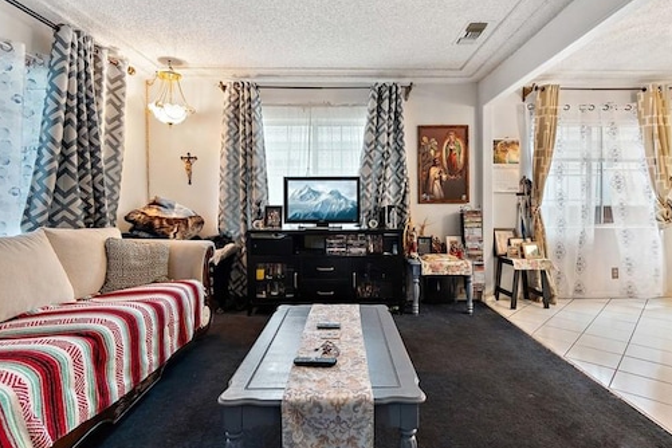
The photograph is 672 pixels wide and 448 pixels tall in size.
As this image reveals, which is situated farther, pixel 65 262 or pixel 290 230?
pixel 290 230

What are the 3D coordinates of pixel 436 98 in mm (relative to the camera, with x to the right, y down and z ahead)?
(1075, -1339, 4402)

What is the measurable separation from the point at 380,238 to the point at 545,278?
173 cm

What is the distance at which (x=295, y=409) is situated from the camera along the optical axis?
4.16 feet

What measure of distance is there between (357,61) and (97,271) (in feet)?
9.25

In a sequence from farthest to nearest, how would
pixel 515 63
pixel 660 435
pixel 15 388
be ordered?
1. pixel 515 63
2. pixel 660 435
3. pixel 15 388

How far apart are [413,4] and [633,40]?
2039 mm

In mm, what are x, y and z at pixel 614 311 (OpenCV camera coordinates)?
(2651, 841, 3860)

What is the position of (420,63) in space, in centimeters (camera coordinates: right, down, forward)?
(80, -153, 393)

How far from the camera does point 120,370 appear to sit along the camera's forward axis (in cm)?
180

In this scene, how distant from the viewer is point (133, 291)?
8.24ft

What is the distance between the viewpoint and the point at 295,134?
4.30 metres

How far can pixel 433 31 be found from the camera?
321 cm

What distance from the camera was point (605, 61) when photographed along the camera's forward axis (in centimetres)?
388

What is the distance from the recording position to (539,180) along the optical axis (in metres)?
4.27

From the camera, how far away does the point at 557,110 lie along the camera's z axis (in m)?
4.29

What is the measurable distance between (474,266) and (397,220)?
0.93 m

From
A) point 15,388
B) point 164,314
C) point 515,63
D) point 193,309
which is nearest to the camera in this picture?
point 15,388

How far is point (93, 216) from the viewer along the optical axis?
3088 millimetres

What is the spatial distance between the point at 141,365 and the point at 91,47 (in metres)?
2.50

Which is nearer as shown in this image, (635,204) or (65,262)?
(65,262)

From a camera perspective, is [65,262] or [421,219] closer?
[65,262]

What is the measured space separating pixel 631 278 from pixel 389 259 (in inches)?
109
